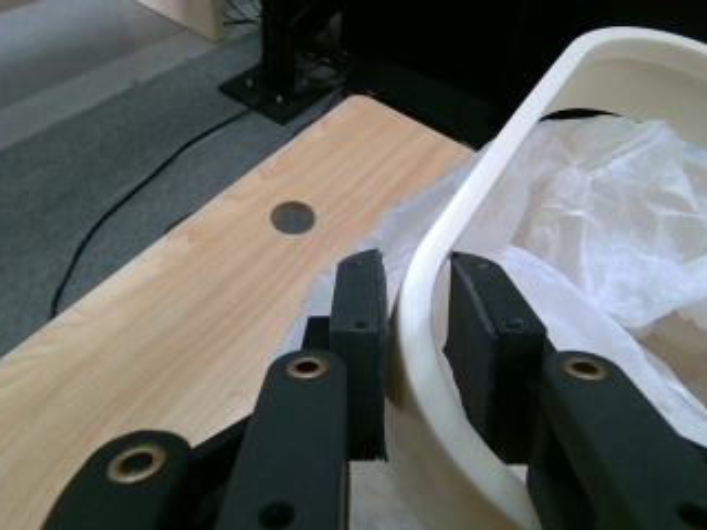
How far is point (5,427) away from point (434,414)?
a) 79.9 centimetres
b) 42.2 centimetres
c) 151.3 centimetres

b

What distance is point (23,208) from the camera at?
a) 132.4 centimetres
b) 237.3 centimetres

a

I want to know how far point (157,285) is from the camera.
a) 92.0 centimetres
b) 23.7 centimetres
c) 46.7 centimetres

c

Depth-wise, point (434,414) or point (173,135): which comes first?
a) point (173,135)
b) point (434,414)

b

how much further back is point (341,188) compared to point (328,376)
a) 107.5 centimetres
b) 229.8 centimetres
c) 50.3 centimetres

c

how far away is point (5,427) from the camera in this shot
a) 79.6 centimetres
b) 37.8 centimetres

b

